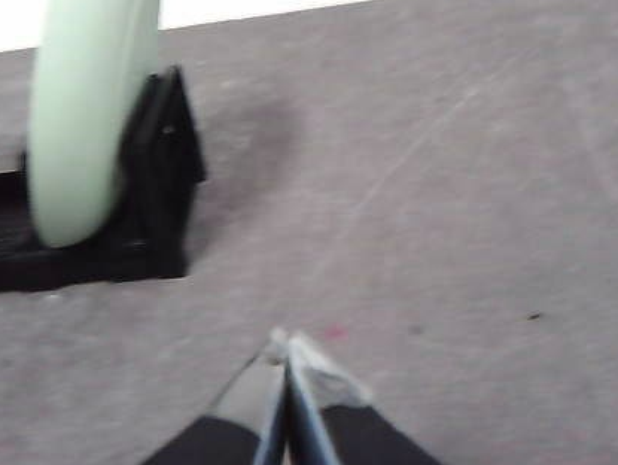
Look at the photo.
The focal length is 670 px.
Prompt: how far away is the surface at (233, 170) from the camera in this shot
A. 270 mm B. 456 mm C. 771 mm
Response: B

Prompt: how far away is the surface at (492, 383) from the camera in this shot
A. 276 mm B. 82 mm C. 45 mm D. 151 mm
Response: A

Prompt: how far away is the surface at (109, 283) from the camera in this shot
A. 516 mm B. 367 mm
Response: B

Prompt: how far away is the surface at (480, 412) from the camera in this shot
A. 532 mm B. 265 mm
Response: B

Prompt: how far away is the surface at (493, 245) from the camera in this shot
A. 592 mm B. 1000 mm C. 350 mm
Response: C

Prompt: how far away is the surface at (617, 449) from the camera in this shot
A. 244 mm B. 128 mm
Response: A

